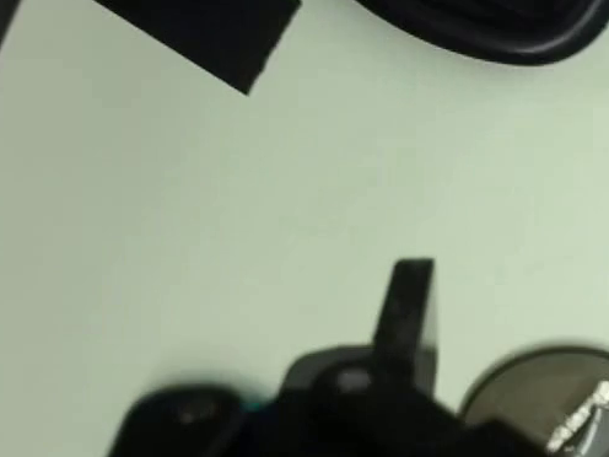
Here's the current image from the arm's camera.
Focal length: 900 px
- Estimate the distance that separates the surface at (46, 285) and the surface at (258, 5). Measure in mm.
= 175
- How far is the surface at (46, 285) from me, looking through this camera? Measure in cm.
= 47.4
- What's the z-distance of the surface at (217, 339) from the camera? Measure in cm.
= 45.9
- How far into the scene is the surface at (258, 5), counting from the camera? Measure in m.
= 0.404
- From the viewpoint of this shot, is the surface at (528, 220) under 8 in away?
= No.
